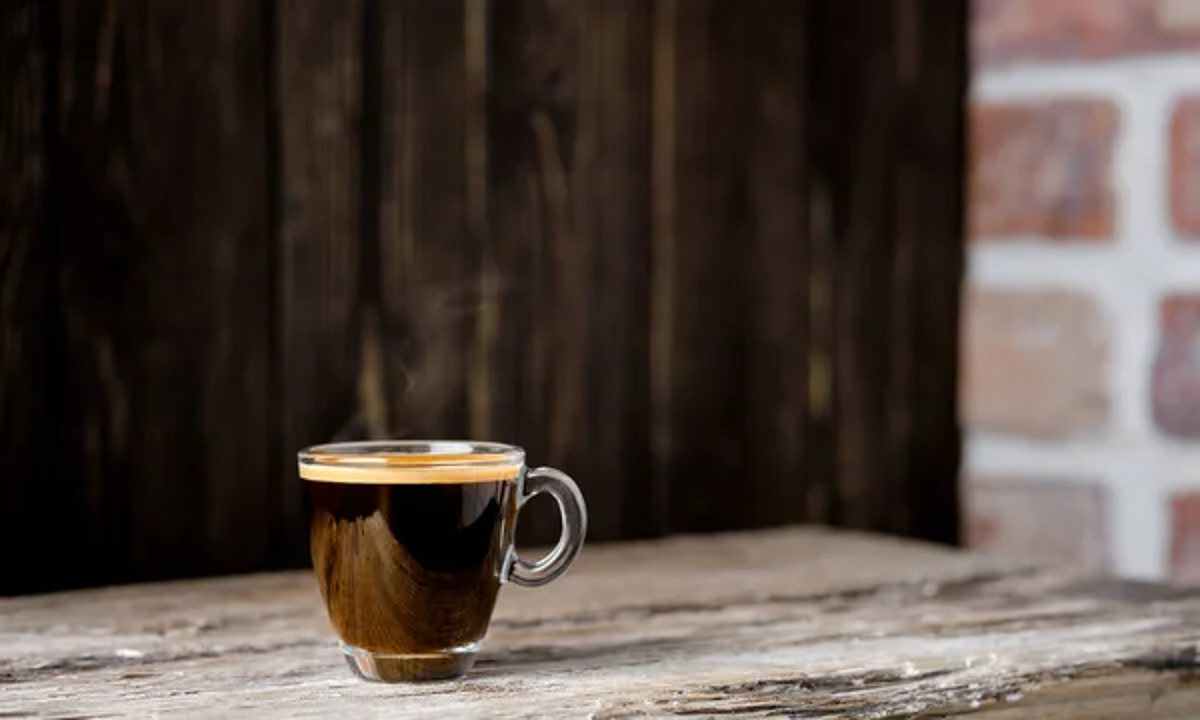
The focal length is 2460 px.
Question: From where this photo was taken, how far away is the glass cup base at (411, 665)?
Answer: 74.6 centimeters.

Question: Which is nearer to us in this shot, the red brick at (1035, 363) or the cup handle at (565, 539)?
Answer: The cup handle.

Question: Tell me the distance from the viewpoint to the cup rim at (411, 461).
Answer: 75.6 centimeters.

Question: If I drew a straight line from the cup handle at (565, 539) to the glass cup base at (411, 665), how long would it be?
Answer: 6.5 centimeters.

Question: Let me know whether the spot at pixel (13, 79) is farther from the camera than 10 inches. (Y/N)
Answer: Y.

